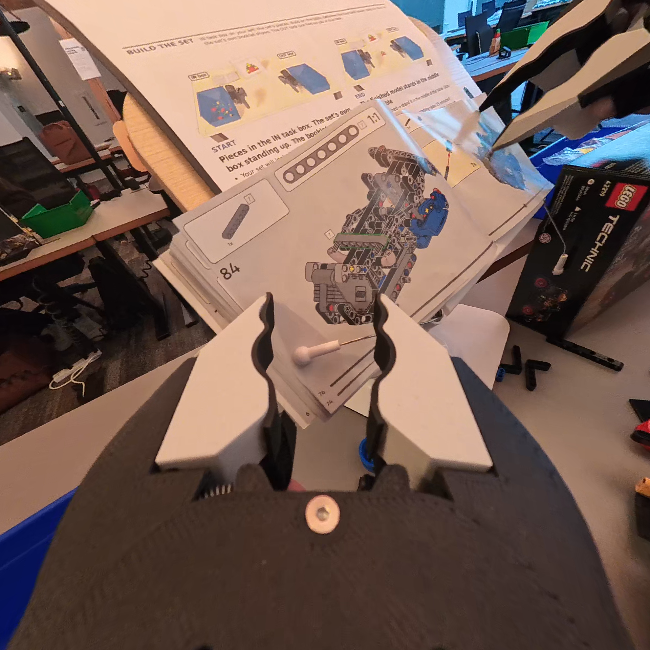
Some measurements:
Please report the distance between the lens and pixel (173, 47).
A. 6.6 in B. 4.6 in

A

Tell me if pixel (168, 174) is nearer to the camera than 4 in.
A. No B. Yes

A

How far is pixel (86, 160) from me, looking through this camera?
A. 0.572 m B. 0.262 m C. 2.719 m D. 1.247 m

C

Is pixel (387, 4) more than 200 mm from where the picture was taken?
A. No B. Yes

B

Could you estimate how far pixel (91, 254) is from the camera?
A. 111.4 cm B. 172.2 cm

B

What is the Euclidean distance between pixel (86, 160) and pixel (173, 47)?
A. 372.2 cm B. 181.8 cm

A

